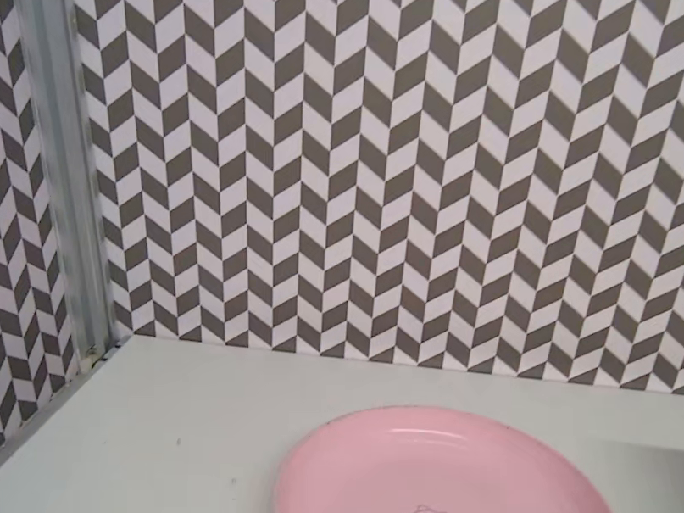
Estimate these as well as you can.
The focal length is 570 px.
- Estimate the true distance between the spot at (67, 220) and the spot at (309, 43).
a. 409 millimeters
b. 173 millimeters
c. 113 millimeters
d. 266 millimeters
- d. 266 millimeters
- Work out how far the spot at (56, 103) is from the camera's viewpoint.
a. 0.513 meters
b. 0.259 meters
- a. 0.513 meters
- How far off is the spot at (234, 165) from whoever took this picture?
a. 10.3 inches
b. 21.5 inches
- b. 21.5 inches
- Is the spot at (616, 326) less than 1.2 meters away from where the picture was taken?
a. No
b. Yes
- b. Yes
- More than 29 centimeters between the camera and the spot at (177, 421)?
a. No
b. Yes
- b. Yes
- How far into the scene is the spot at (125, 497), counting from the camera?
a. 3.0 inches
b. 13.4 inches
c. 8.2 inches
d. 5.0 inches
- b. 13.4 inches
